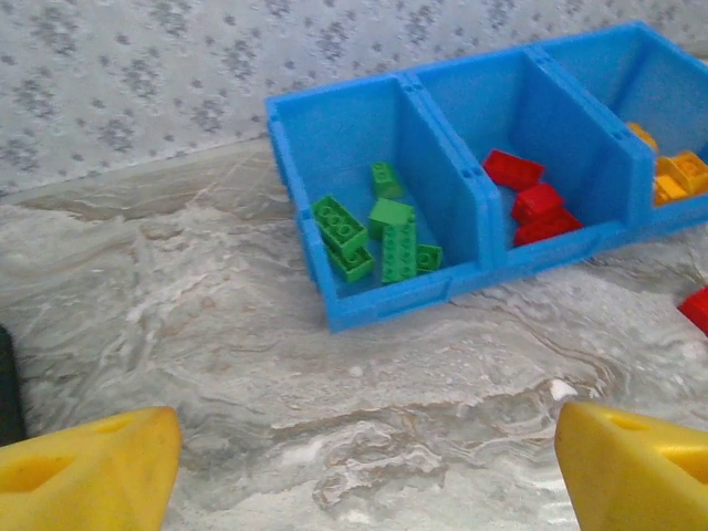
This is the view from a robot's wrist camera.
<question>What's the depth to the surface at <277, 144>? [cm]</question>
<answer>It's 41.4cm away.</answer>
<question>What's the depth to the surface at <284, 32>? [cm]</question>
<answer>It's 51.1cm away.</answer>
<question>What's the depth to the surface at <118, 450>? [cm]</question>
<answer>It's 7.3cm away.</answer>
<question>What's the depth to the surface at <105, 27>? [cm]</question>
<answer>It's 45.2cm away.</answer>
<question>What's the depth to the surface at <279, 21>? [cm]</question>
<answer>It's 49.9cm away.</answer>
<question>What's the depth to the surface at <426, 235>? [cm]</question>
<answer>It's 47.3cm away.</answer>
